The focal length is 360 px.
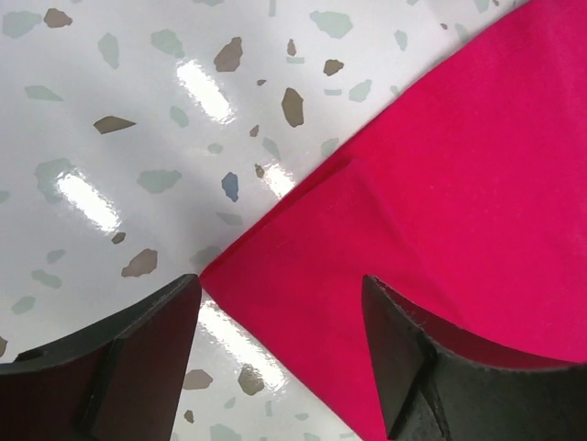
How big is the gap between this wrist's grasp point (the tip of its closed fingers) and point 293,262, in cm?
6.2

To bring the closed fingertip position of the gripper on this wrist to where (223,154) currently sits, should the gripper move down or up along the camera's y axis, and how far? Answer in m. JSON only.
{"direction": "up", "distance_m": 0.061}

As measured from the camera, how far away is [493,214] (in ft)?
0.805

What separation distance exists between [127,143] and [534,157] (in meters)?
0.261

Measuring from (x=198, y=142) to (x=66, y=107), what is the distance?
0.063 metres

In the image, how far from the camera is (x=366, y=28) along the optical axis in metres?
0.205

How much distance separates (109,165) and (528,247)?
10.95 inches

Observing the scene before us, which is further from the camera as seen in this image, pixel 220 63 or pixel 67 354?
pixel 220 63

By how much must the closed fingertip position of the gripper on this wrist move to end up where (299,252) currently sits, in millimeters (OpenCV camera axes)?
(8, -8, 62)

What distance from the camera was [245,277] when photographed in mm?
204

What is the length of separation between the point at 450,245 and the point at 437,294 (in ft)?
0.111

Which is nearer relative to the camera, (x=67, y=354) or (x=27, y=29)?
(x=67, y=354)

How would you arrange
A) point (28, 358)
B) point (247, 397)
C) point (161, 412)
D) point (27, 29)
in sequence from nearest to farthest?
point (28, 358) < point (161, 412) < point (27, 29) < point (247, 397)

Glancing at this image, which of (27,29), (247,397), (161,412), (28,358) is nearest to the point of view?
(28,358)

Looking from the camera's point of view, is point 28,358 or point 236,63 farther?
point 236,63

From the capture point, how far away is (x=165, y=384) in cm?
11.0

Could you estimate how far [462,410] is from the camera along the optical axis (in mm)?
61

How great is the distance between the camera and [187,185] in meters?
0.190

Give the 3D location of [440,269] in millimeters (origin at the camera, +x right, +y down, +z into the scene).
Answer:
(95, 31, 239)

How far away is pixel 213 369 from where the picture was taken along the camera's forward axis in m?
0.207

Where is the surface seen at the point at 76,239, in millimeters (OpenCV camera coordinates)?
(-112, 8, 178)

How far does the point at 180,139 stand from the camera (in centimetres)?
18.6

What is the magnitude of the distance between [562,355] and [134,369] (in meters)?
0.323

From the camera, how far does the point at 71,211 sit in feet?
0.579

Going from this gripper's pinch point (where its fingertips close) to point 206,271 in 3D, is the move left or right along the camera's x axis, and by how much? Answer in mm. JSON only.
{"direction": "left", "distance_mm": 43}

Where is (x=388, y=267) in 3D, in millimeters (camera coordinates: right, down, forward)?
(57, 28, 228)

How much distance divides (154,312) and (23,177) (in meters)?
0.123
